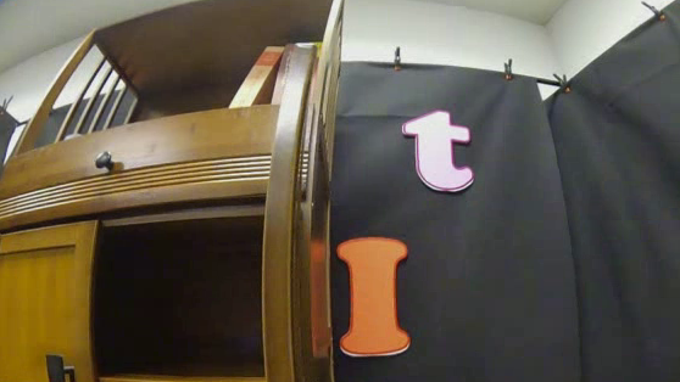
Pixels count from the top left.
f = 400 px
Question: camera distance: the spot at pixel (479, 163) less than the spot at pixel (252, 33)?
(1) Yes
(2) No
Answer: 2

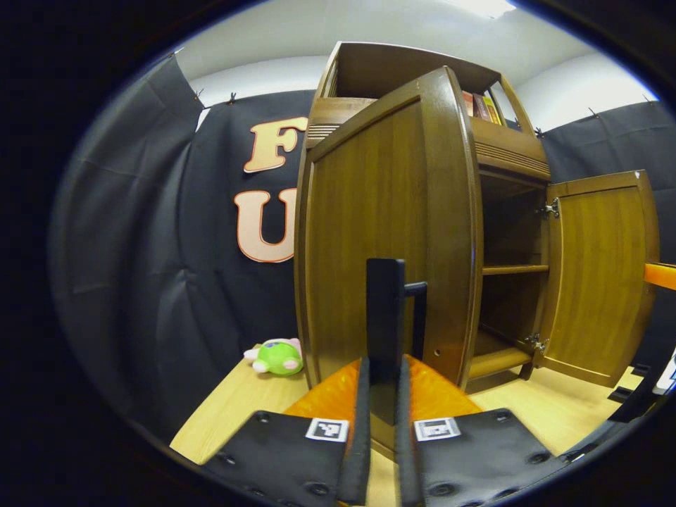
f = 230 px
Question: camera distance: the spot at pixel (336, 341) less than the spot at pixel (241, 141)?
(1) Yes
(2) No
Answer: 1

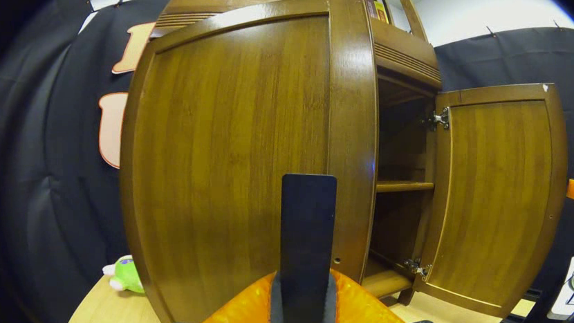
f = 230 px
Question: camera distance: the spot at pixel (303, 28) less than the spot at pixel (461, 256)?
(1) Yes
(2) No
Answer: 1

